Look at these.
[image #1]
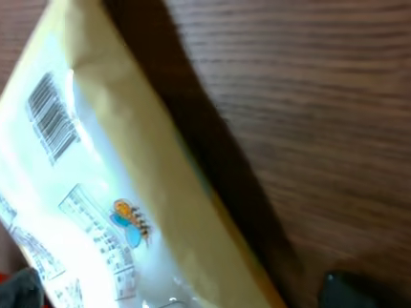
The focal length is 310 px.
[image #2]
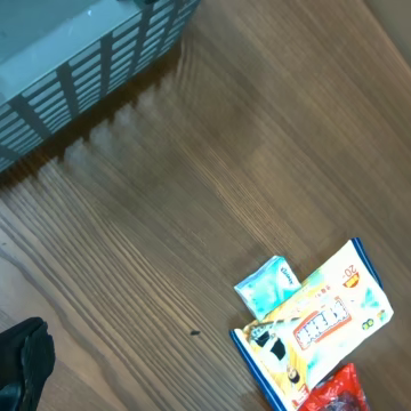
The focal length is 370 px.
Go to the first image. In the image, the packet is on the left.
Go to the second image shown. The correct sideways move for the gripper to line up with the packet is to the right.
